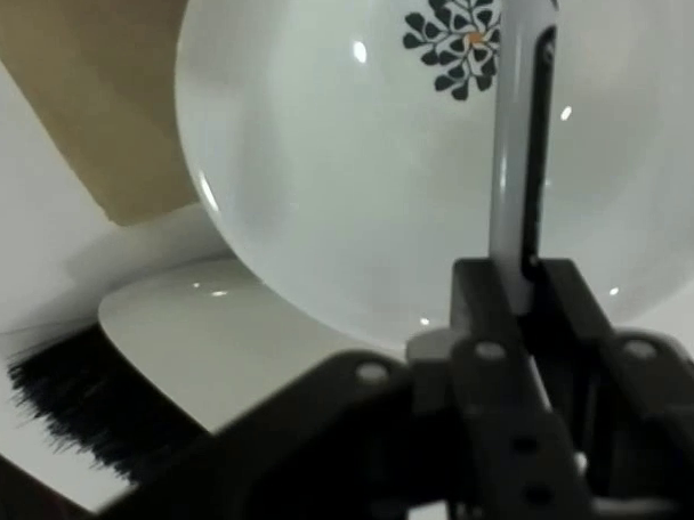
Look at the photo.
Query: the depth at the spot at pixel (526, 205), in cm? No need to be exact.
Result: 16 cm
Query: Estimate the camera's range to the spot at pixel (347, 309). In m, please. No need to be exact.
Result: 0.23 m
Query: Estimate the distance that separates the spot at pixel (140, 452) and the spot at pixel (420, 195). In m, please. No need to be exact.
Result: 0.17 m
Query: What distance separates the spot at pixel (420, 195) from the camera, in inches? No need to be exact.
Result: 10 in
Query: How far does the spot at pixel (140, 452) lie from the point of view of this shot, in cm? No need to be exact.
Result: 35 cm
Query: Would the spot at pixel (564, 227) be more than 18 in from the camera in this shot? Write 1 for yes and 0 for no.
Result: 0
